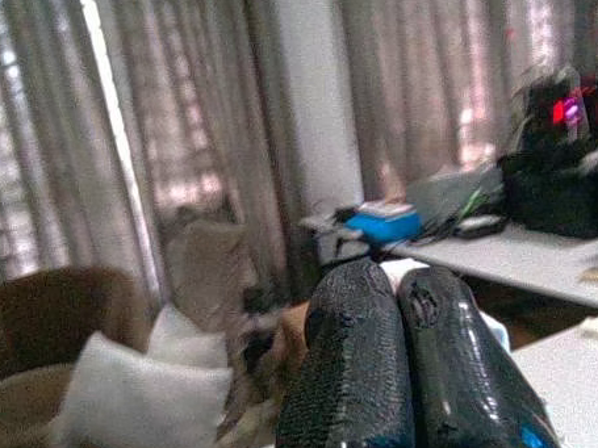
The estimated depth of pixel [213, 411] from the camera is 112.5 cm.
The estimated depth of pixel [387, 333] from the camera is 7.1 cm.
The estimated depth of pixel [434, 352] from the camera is 6.8 cm.
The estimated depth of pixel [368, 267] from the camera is 9.3 cm.
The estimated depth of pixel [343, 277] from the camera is 9.0 cm.
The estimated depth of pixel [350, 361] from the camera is 6.5 cm.
